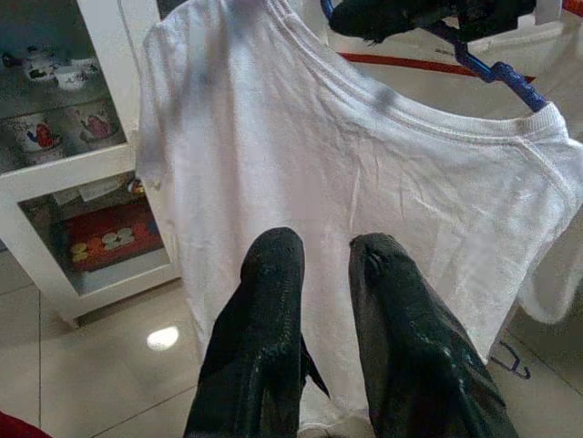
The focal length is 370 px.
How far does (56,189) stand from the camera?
72.9 cm

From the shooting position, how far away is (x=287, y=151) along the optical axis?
33.6cm

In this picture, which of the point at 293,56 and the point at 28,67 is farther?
the point at 28,67

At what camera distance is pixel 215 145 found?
1.149 feet

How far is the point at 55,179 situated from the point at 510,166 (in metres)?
0.770

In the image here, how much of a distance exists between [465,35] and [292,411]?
0.697 feet

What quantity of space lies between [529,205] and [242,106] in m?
0.239

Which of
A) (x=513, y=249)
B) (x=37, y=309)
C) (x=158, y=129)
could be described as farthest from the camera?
(x=37, y=309)

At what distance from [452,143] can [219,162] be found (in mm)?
206

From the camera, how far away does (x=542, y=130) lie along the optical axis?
23.8cm

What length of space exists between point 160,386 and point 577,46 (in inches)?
36.54

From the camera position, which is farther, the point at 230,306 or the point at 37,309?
the point at 37,309

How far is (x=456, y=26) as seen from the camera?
0.209 m

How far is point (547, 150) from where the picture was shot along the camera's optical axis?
0.244 m

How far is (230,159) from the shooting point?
348 millimetres

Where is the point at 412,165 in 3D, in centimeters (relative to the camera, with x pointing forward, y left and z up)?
(28.9, -9.5, 4.3)

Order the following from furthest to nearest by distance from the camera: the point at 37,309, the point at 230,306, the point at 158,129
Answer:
the point at 37,309
the point at 158,129
the point at 230,306

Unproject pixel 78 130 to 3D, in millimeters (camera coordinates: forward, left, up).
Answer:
(858, 496, 210)

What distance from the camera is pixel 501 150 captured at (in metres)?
0.257

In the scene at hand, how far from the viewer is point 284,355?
0.202 feet

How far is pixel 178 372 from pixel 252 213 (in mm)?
672

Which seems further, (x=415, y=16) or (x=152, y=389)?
(x=152, y=389)

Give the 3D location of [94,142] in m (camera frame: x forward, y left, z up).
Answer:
(0.873, 0.468, 0.185)
